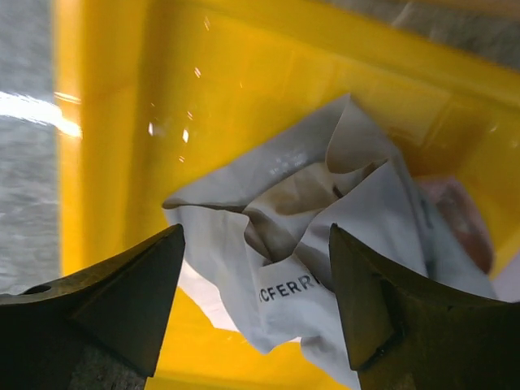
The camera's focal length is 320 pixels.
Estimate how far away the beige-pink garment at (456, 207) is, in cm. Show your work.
Actual size: about 6.0 cm
Edges: (436, 178), (493, 263)
Apparent size = sqrt((493 - 436)^2 + (263 - 178)^2) = 102 px
Depth = focal length * actual size / apparent size = 320 * 6.0 / 102 = 18.8 cm
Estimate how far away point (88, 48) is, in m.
0.126
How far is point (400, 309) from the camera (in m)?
0.069
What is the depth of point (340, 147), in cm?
18.2
